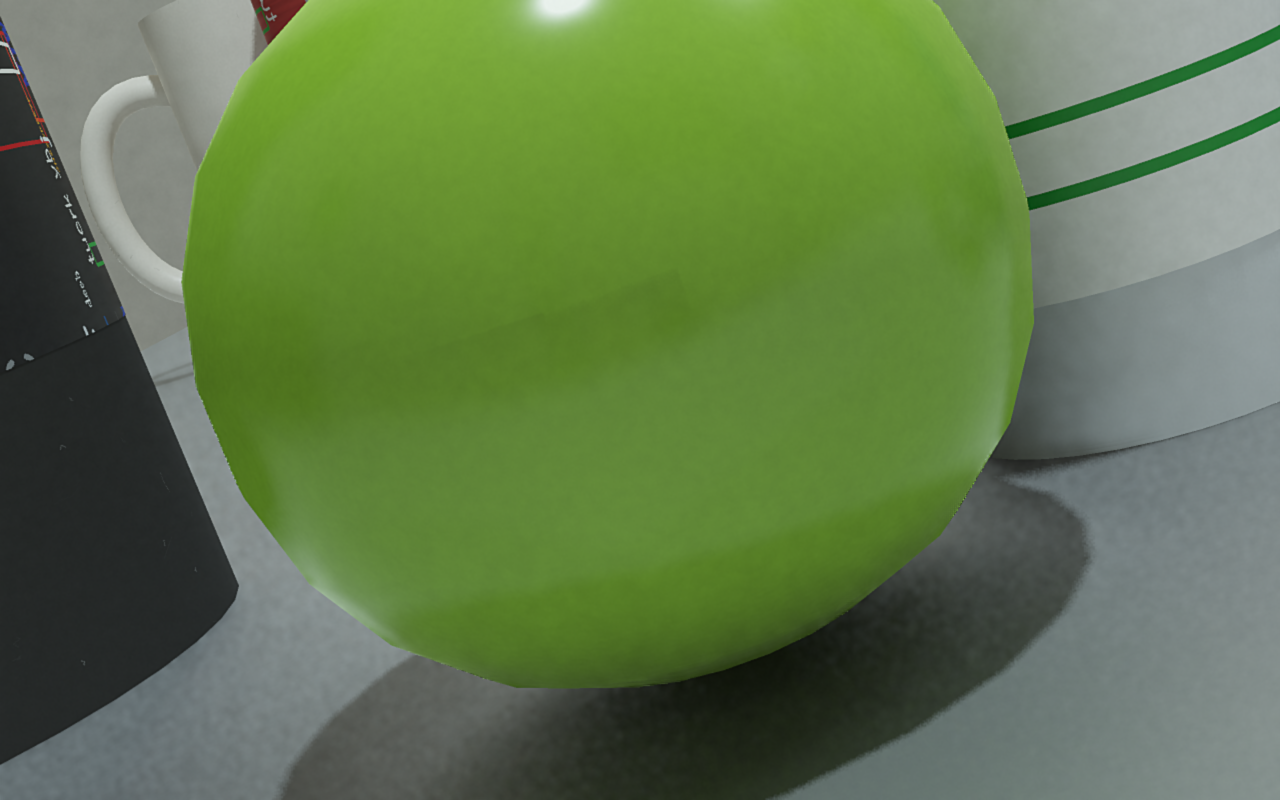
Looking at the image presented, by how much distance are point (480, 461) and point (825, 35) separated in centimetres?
3.7

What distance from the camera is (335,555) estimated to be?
0.12 metres

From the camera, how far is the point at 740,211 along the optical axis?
0.361 feet

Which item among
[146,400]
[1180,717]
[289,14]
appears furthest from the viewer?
[289,14]

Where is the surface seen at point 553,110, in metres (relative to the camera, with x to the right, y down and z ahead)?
(-0.006, -0.019, 0.110)

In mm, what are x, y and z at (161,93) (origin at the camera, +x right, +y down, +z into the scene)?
(-149, -96, 531)

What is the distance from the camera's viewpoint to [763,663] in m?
0.14

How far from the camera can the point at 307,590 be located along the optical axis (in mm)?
218

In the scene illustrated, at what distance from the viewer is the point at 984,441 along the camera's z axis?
128 millimetres

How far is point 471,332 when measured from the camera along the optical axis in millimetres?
110

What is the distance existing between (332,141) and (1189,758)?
0.07 metres

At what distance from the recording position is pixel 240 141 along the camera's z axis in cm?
12.3

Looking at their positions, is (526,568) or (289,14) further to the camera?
(289,14)

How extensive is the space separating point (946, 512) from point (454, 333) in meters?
0.04

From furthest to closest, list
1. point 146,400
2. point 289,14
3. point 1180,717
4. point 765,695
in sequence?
point 289,14 → point 146,400 → point 765,695 → point 1180,717

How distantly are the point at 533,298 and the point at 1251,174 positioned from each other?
0.08 m

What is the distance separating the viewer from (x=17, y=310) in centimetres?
19.8

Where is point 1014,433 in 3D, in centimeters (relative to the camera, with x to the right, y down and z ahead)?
(3.7, 0.3, 16.6)

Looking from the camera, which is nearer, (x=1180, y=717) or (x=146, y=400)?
(x=1180, y=717)

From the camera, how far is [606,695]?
14.4cm

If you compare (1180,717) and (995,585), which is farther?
(995,585)

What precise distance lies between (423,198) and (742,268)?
2.1cm

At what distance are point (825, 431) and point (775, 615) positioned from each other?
17 mm
